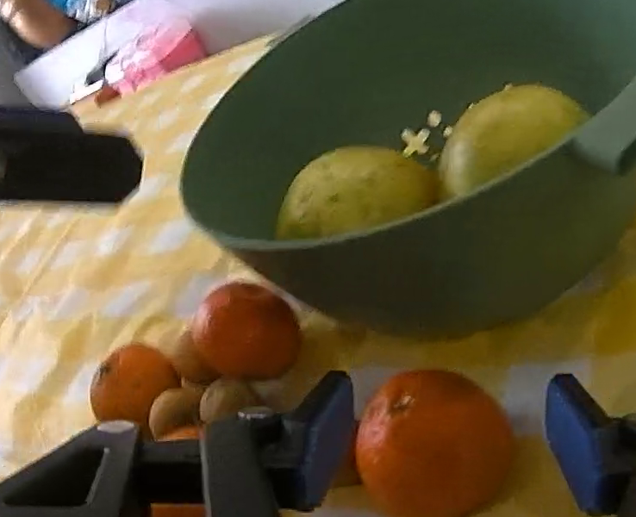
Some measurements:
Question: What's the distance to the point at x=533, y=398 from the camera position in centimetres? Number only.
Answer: 19.4

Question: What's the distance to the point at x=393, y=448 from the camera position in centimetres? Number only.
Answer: 17.1

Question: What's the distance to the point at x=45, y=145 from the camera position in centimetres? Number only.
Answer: 13.9

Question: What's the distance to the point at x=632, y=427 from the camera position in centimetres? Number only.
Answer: 8.9

